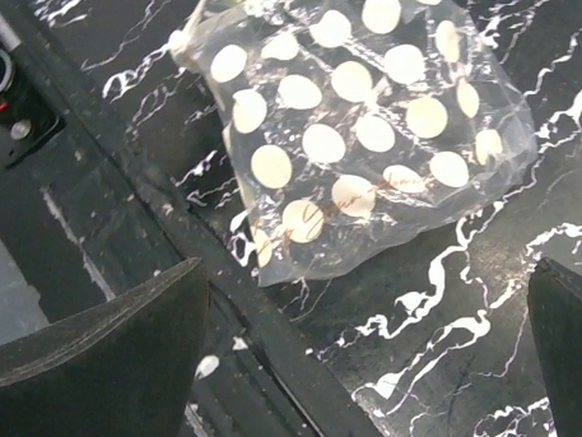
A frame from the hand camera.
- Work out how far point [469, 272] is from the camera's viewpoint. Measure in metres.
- 0.394 metres or so.
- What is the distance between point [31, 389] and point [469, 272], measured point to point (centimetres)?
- It comes to 35.7 centimetres.
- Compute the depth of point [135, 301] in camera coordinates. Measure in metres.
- About 0.115 metres.
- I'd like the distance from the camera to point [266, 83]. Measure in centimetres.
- 38.0 centimetres, roughly.
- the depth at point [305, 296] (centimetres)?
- Around 43.3 centimetres.
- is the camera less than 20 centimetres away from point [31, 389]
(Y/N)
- Y
